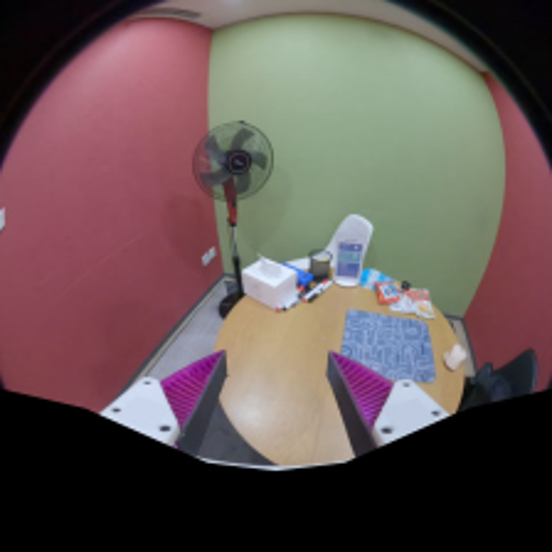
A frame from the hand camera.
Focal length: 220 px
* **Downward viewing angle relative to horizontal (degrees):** 34
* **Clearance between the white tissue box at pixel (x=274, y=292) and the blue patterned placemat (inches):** 7.2
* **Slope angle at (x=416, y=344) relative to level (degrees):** 0
